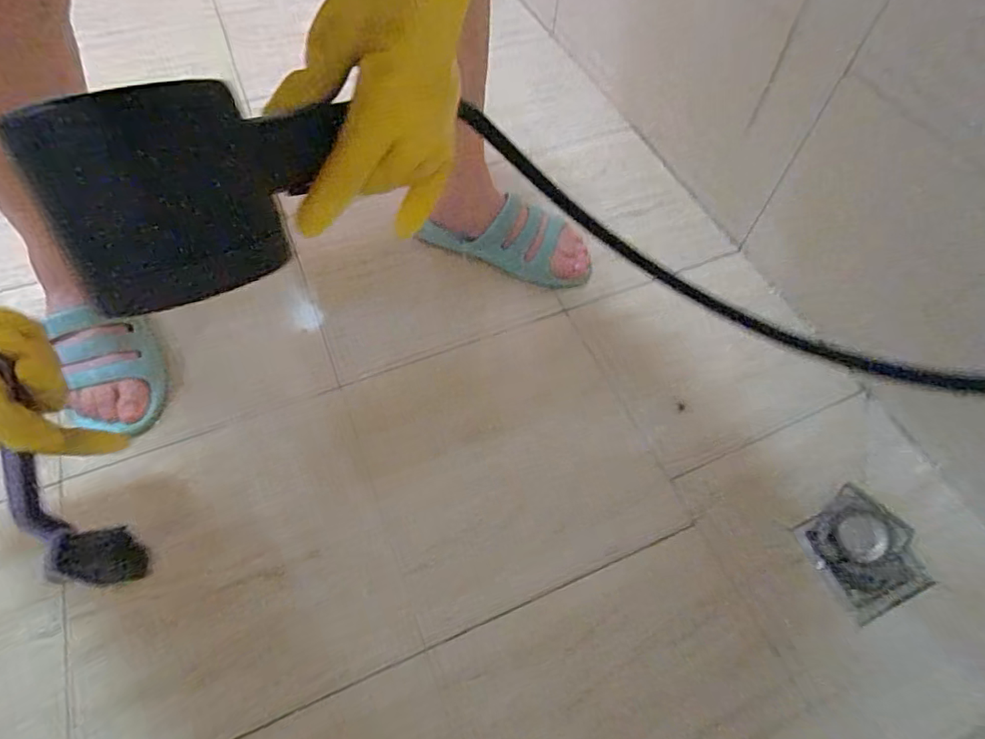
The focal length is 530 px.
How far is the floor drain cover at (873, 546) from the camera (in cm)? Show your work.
Opposite edges: (839, 489), (918, 594)
True size ≈ 13.4 cm
Size in the image = √((918 - 839)² + (594 - 489)²) = 131 px
Depth = focal length · true size / size in the image = 530 · 13.4 / 131 = 54.2 cm
